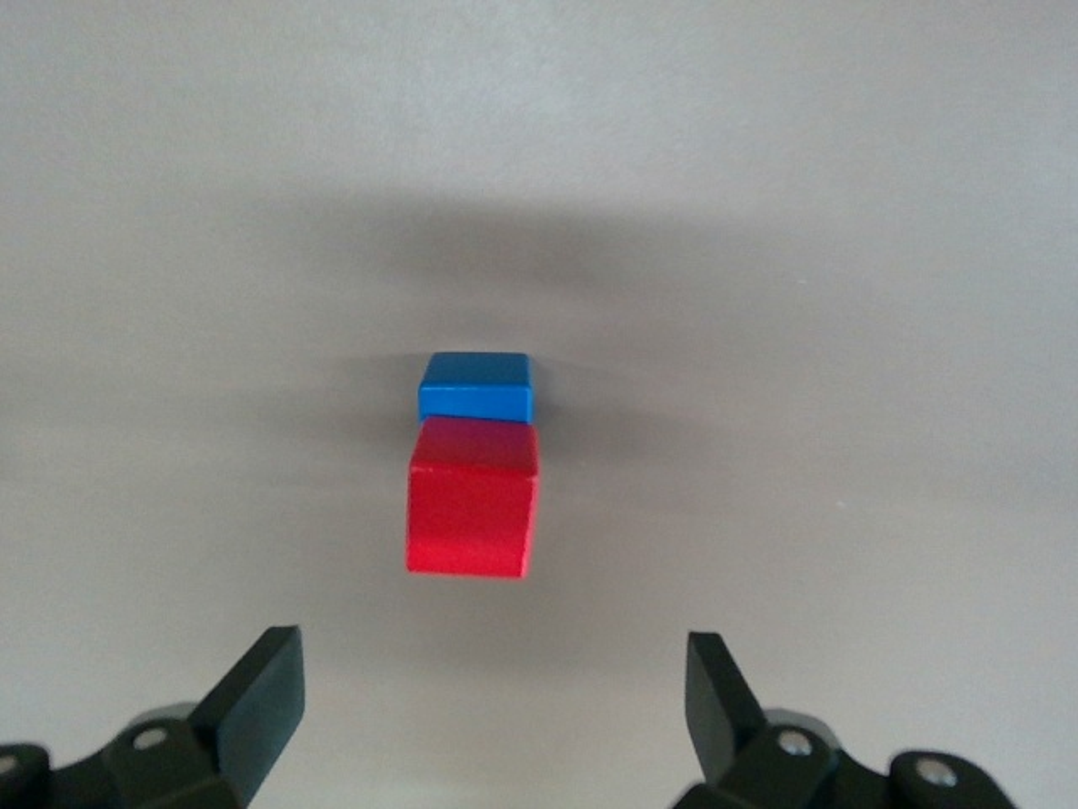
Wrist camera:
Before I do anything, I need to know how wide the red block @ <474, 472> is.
about 0.048 meters
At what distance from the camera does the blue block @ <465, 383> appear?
about 0.293 meters
